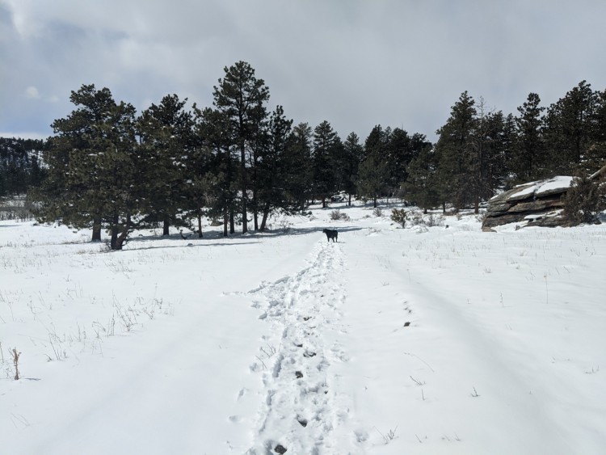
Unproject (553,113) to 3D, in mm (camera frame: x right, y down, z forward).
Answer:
(27375, -12471, 31516)

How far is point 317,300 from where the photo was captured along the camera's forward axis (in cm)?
720

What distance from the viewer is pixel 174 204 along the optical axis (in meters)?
21.7

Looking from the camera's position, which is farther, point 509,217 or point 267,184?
point 267,184

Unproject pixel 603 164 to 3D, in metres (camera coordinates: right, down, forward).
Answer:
(21.60, -4.54, 20.72)

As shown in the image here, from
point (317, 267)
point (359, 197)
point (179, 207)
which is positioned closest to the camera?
point (317, 267)

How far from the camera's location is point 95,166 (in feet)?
59.0

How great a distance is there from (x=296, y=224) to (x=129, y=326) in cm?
3524

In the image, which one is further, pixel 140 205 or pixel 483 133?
pixel 483 133

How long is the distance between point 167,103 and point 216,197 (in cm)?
1043

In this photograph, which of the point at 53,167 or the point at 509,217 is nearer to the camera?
the point at 509,217

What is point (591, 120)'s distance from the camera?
87.8 feet

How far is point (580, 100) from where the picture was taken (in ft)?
88.2

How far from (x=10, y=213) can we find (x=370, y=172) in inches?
3239

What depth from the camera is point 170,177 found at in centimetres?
2200

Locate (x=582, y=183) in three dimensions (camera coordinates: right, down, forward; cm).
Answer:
(1536, -244, 1580)

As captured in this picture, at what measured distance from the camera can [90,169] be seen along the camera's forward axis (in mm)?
18156

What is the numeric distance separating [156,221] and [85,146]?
1143cm

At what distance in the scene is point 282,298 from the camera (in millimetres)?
7309

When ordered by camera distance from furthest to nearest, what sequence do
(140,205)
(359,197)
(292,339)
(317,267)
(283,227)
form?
(359,197)
(283,227)
(140,205)
(317,267)
(292,339)

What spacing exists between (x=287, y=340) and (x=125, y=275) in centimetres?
722

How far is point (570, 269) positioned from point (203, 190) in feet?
76.9

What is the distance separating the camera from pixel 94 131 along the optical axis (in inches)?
922
